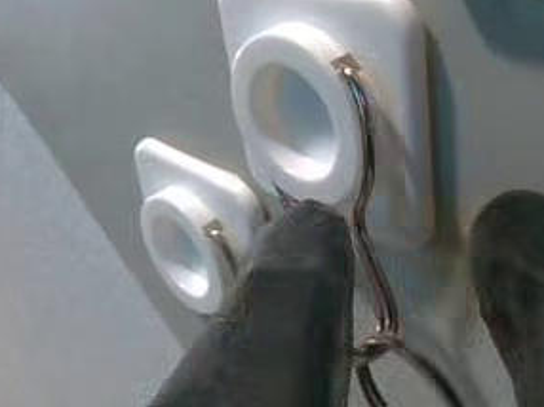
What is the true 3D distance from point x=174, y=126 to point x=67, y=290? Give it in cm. ~12.6 cm
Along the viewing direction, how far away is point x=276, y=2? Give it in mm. ~120 mm
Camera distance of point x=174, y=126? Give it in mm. ~167 mm
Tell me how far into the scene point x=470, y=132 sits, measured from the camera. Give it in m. ~0.105 m
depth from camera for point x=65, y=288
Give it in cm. ~27.4 cm
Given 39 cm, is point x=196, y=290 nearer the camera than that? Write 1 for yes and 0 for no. 1
